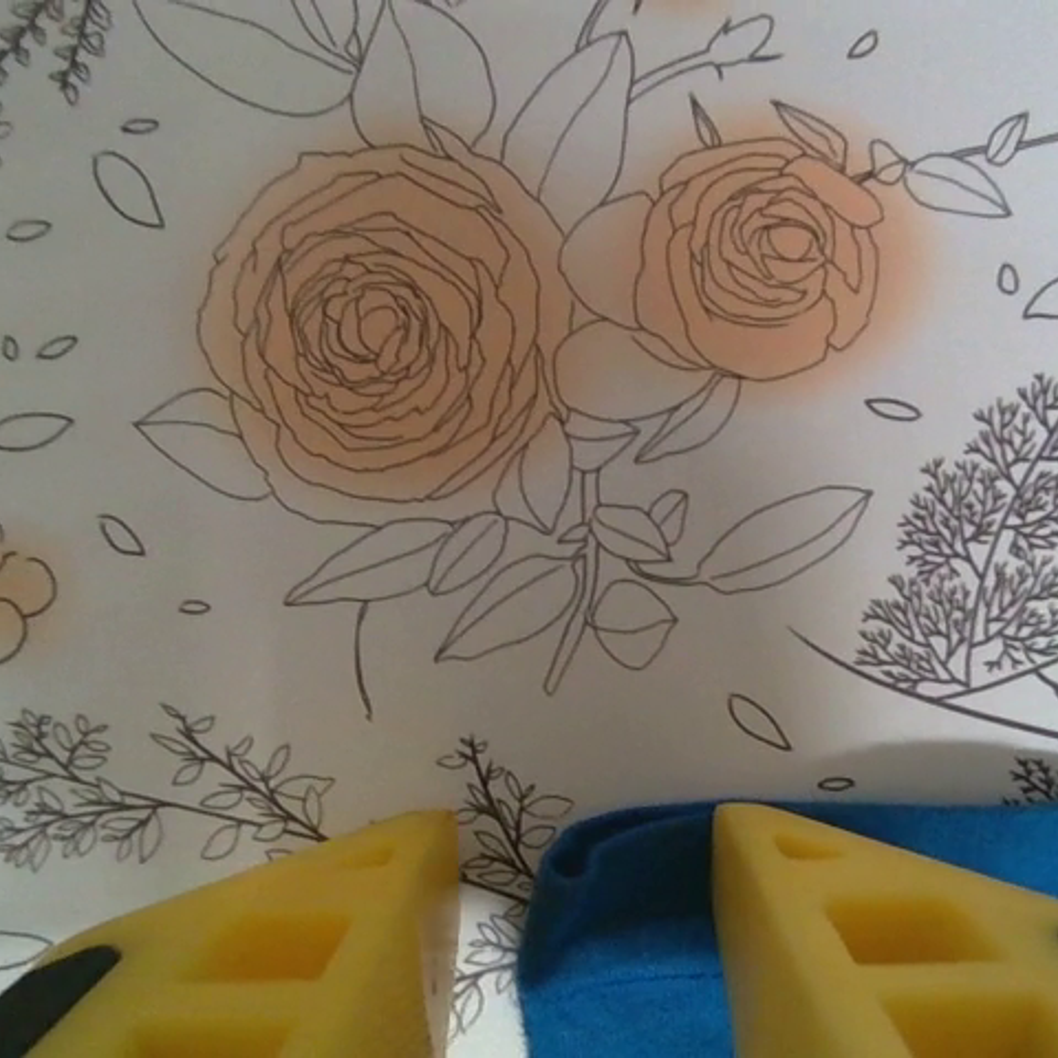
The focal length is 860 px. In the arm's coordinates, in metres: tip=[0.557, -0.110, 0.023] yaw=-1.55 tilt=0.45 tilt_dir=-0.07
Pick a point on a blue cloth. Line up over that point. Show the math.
Blue cloth: pixel (620, 964)
Where the gripper would land: (588, 844)
Gap right in the image: about 0.004 m
Gap up in the image: about -0.013 m
Image right, in the arm's axes = (cos(yaw), sin(yaw)) = (cos(-1.55), sin(-1.55)) = (0.021, -1.000)
Image up, in the arm's axes = (-sin(yaw), cos(yaw)) = (1.000, 0.021)
Move = gap right * image right + gap up * image up = 0.004 * (0.021, -1.000) + (-0.013) * (1.000, 0.021) = (-0.013, -0.004) m
New position = tip + move = (0.557, -0.110) + (-0.013, -0.004) = (0.544, -0.114) m
Distance to move = sqrt((-0.013)^2 + (-0.004)^2) = 0.014 m
Lined up already (within 0.02 m)? 0.014 < 0.02, so yes
